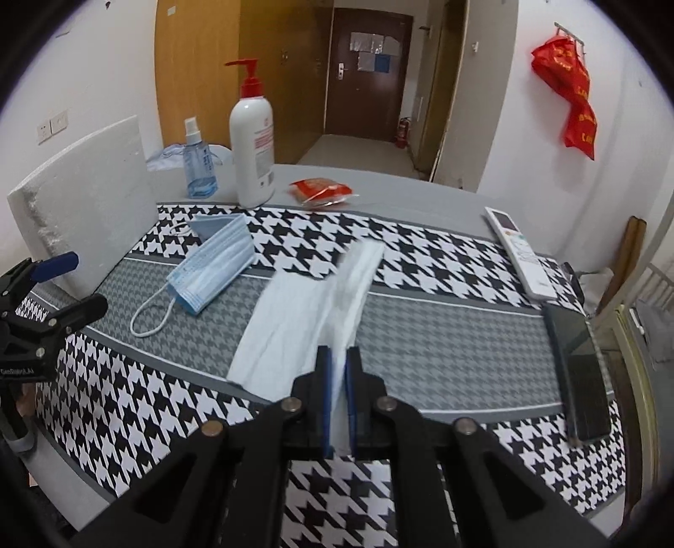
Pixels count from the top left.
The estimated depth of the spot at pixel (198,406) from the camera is 5.8 in.
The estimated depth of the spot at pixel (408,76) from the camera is 97.9 in.
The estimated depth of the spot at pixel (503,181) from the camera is 40.1 in.
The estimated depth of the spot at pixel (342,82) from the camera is 105.7 in.
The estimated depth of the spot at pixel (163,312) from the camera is 7.8 in.
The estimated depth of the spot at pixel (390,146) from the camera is 120.2 in.
